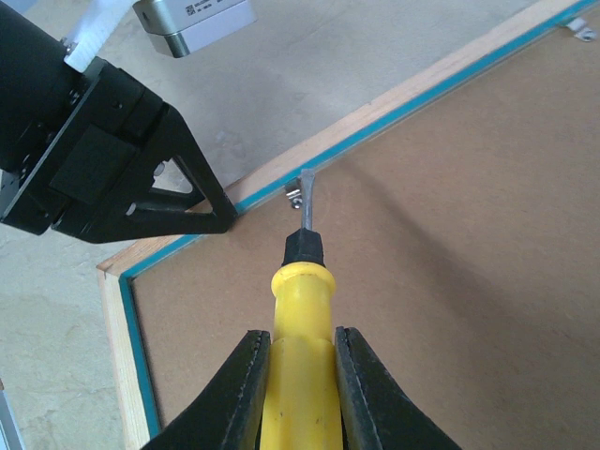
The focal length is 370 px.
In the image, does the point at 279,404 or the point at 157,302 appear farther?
the point at 157,302

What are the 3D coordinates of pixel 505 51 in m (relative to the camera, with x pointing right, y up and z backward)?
(0.118, 0.098, -0.208)

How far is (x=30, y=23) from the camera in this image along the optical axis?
0.135 metres

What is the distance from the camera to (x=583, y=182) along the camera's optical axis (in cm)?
16.9

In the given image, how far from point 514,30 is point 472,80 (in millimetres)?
40

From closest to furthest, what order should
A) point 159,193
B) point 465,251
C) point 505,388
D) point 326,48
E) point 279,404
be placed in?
point 279,404
point 505,388
point 465,251
point 159,193
point 326,48

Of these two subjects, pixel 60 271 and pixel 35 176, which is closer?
pixel 35 176

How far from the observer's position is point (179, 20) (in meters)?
0.149

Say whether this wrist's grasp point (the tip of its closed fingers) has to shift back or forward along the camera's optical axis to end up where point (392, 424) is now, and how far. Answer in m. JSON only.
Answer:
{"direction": "back", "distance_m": 0.040}

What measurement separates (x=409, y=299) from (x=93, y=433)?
0.193 metres

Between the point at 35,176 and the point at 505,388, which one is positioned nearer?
the point at 35,176

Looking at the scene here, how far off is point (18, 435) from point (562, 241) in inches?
12.62

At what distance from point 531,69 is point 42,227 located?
9.59 inches

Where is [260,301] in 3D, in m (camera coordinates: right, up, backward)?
(-0.021, -0.041, -0.195)

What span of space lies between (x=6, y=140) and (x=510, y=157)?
21.9 centimetres

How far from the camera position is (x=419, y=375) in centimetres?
16.0

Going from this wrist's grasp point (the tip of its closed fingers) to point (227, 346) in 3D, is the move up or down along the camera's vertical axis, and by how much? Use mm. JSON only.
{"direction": "down", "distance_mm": 31}

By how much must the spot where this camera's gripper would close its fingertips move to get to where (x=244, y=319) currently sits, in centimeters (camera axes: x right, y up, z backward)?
(-3.0, -1.8, -9.8)

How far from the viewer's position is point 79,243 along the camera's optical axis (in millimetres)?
268

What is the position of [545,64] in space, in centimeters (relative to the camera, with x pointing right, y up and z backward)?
(13.3, 8.6, -19.7)

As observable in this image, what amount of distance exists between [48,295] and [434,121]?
28.2 cm

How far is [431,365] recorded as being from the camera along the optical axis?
0.525 ft

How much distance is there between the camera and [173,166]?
10.45 inches

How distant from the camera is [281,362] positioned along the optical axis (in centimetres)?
8.5

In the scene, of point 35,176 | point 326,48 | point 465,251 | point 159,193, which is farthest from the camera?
point 326,48

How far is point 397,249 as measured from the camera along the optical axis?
0.183 m

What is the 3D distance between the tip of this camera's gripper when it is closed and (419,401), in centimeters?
9.0
